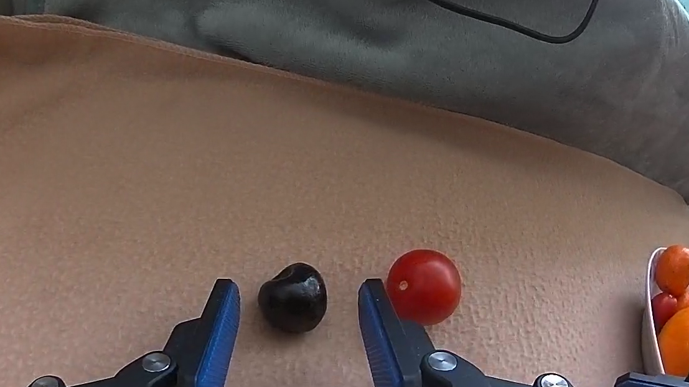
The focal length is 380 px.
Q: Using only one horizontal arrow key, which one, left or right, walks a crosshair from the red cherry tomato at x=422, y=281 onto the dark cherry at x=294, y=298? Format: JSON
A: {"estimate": "left"}
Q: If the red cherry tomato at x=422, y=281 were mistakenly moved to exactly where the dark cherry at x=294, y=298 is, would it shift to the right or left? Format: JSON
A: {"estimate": "left"}
